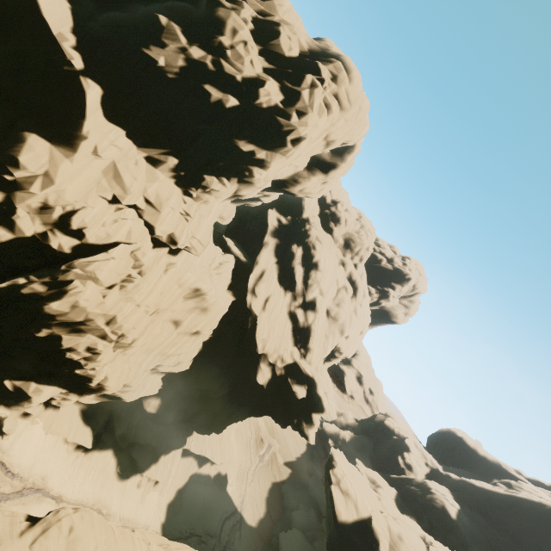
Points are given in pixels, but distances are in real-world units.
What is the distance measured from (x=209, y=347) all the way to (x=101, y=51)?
88.8ft

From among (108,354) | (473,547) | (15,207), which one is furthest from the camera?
(473,547)

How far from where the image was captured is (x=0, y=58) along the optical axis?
48.0 feet

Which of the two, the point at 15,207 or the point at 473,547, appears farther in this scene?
the point at 473,547

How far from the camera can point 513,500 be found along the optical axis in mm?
52844

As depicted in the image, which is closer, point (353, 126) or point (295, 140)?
point (295, 140)

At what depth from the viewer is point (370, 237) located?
5188 cm

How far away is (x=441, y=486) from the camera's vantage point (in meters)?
55.4

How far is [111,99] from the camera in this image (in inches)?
645

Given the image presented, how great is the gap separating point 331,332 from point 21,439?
3343cm

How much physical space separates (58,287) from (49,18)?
13735mm

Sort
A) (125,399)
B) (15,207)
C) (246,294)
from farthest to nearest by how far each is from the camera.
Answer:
(246,294)
(125,399)
(15,207)

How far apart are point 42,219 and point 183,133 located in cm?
986

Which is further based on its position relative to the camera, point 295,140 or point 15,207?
point 295,140

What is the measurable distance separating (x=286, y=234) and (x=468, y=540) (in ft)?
196

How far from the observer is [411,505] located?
50969mm

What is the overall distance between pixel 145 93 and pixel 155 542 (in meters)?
29.7

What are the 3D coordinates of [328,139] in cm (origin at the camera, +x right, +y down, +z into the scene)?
(443, -1134, 2305)

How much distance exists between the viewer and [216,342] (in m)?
32.6

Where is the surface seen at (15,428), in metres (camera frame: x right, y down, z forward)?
(-19.64, 11.56, 20.84)

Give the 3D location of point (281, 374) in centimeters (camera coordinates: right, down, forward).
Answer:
(79, 1214, 3362)

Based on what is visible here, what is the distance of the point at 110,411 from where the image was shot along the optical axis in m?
29.4

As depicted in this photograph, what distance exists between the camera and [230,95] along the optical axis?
57.2ft
